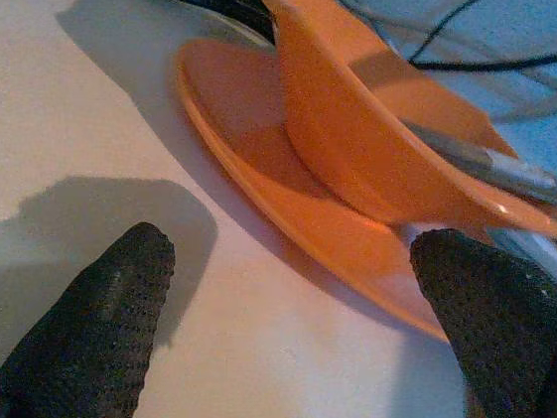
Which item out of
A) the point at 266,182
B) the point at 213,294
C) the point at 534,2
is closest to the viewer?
the point at 213,294

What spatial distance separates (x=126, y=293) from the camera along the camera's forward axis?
0.072 meters

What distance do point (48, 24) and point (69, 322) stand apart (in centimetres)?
15.0

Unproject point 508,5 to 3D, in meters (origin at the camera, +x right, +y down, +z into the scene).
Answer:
(0.183, -0.162, 0.324)

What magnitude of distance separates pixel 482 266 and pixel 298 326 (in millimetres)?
63

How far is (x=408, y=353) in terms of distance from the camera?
147 millimetres

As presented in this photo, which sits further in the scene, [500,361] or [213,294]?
[213,294]

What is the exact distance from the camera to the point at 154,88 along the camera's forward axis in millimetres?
170

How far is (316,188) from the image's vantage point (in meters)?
0.184

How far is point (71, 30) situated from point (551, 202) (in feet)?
0.804

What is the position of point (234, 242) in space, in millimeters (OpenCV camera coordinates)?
(-15, 11, 135)

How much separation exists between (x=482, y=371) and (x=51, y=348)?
0.076 m

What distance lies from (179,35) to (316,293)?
0.536 ft

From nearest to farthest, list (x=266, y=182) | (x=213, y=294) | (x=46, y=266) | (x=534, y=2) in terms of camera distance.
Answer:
(x=46, y=266) → (x=213, y=294) → (x=266, y=182) → (x=534, y=2)

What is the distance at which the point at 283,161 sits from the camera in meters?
0.181

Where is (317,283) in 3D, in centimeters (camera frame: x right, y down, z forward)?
(1.4, 2.7, 14.4)

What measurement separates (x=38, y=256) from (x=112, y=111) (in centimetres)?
6.9

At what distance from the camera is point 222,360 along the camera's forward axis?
0.104 meters

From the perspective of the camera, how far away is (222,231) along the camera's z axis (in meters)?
0.135

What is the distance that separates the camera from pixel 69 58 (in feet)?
0.508

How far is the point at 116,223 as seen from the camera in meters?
0.115

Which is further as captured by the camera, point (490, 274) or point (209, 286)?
point (209, 286)
